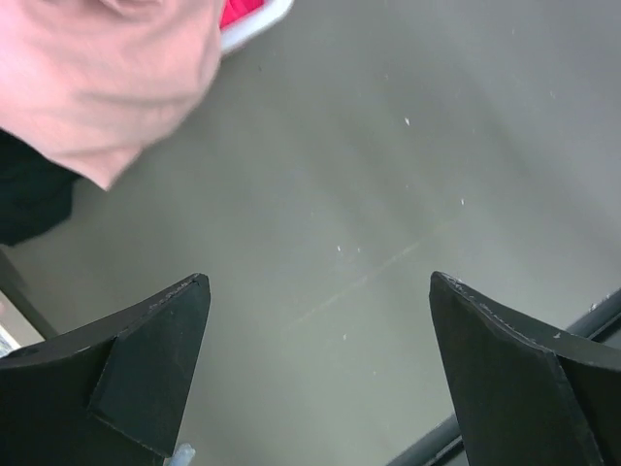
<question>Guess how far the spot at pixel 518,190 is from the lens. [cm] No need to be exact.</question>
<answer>~43 cm</answer>
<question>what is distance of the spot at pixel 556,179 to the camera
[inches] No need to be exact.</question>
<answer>~17 in</answer>
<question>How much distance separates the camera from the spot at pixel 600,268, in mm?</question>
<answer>~447 mm</answer>
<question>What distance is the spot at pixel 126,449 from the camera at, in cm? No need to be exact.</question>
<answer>~9 cm</answer>
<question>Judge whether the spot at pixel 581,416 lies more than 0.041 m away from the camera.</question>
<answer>yes</answer>
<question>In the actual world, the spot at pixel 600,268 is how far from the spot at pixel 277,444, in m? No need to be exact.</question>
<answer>~0.42 m</answer>
